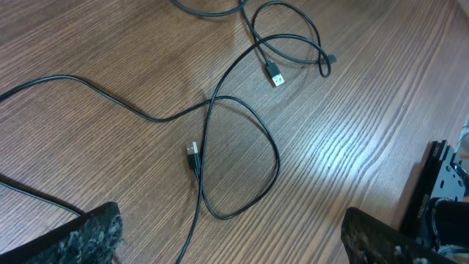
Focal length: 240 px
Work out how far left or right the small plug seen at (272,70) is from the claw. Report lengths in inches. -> 2.0 in to the right or so.
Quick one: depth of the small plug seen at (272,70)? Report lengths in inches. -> That's 12.4 in.
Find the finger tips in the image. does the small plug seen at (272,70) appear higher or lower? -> The small plug seen at (272,70) is higher in the image.
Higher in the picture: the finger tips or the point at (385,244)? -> The finger tips are higher in the picture.
